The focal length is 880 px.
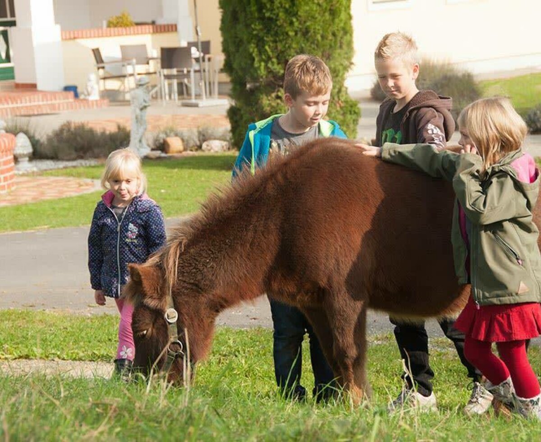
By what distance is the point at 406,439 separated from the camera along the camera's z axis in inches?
136

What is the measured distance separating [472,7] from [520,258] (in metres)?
25.1

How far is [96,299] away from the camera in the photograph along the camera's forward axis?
5891 mm

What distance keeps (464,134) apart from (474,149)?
3.8 inches

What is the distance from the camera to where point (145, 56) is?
1061 inches

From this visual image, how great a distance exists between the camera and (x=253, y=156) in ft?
17.5

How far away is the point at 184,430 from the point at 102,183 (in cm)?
278

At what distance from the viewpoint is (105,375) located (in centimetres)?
588

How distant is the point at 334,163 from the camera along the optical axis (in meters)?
4.56

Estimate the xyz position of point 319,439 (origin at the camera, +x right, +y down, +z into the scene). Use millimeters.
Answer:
(180, 794, 3205)

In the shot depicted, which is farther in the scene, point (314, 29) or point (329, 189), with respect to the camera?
point (314, 29)

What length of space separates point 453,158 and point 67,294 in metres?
5.02

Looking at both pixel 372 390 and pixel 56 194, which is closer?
pixel 372 390

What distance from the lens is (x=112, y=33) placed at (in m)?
27.6

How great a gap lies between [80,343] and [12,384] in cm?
234

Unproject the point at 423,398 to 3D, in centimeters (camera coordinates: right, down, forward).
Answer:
(91, 106, 523)

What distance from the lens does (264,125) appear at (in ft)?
17.7

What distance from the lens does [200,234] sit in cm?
458

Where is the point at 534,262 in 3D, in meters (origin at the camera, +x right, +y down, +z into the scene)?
(1.32, 0.21, 4.41)

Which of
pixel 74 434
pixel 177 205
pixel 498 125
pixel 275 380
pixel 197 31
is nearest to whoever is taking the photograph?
pixel 74 434

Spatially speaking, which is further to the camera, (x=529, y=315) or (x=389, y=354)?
(x=389, y=354)

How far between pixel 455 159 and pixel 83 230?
758cm

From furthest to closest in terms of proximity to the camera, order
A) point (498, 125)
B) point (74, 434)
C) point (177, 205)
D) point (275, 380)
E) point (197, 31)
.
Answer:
1. point (197, 31)
2. point (177, 205)
3. point (275, 380)
4. point (498, 125)
5. point (74, 434)
